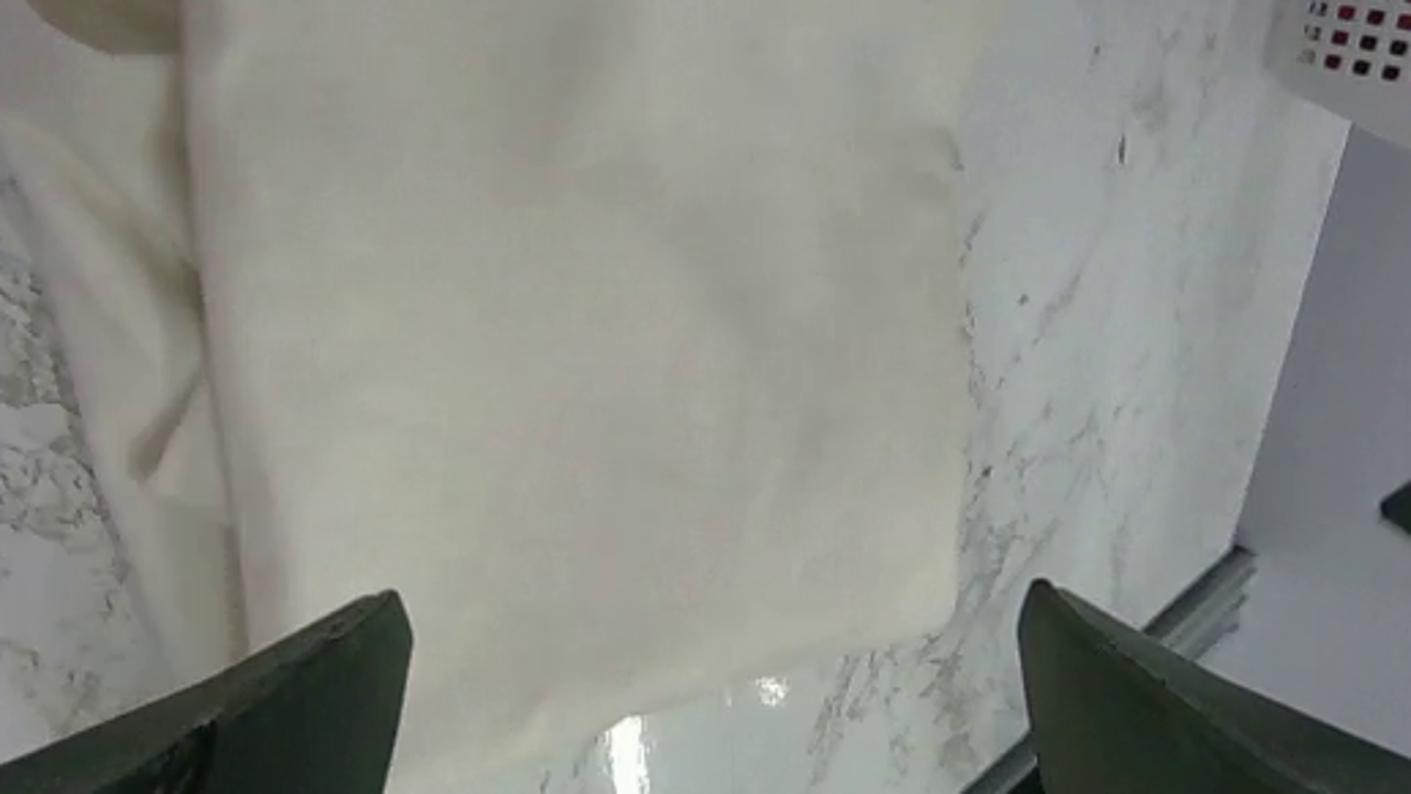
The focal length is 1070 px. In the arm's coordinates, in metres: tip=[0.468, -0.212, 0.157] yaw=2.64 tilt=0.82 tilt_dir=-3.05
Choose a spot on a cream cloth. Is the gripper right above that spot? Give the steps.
Cream cloth: pixel (555, 276)
Going straight down, the gripper lands at: (385, 404)
Gap right in the image ≈ 0.041 m
Gap up in the image ≈ 0.019 m
Image right, in the arm's axes = (cos(yaw), sin(yaw)) = (cos(2.64), sin(2.64)) = (-0.877, 0.481)
Image up, in the arm's axes = (-sin(yaw), cos(yaw)) = (-0.481, -0.877)
Move = gap right × image right + gap up × image up = 0.041 × (-0.877, 0.481) + 0.019 × (-0.481, -0.877) = (-0.045, 0.003) m
Goal = tip + move = (0.468, -0.212) + (-0.045, 0.003) = (0.423, -0.209) m
Distance to move = √((-0.045)² + 0.003²) = 0.045 m
Lined up (within 0.02 m)? 0.045 ≥ 0.02, so no
